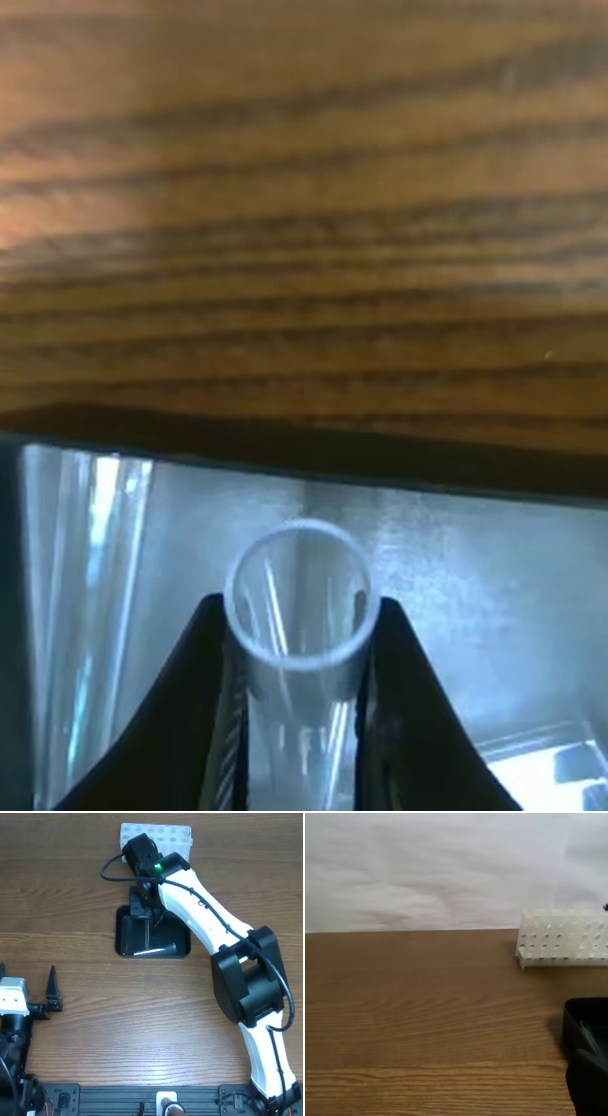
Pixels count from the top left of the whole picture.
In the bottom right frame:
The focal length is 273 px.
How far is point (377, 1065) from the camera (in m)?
0.31
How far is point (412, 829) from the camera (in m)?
0.53
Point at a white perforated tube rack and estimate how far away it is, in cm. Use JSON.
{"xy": [572, 940], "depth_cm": 46.2}
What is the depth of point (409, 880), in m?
0.58
